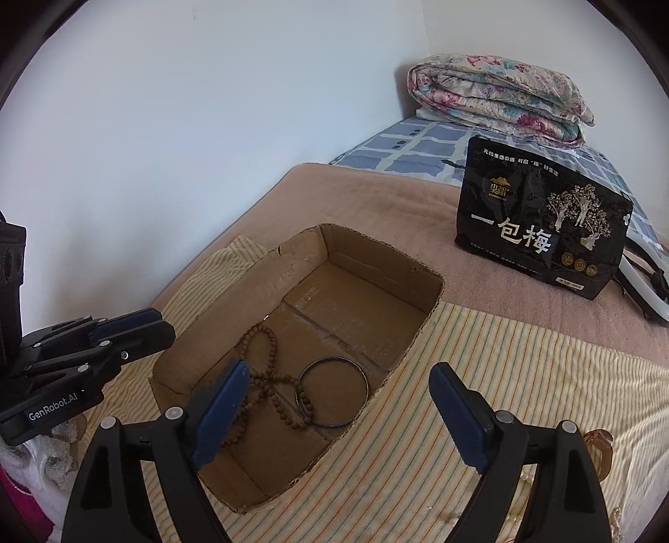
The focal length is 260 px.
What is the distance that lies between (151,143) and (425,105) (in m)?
0.934

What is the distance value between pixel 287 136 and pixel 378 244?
1.340 ft

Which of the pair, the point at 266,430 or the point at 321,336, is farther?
the point at 321,336

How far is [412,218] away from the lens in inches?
14.88

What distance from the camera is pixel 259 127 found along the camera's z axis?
422 mm

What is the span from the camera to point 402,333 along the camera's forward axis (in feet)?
0.810

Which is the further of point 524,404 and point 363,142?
point 363,142

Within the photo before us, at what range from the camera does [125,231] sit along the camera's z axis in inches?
11.55

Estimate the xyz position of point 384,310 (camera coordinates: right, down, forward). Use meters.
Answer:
(0.051, 0.020, 0.269)

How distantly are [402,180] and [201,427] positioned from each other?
0.486 meters

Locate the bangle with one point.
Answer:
(334,393)

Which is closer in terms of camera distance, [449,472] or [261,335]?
[449,472]

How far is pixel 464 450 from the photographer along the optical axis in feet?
0.226

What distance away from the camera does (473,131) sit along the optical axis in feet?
2.239

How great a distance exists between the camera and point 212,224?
0.432 metres

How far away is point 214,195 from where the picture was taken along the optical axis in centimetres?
41.1

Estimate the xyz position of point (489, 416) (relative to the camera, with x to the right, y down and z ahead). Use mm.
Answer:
(52, 42, 68)

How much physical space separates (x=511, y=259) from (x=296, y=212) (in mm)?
348
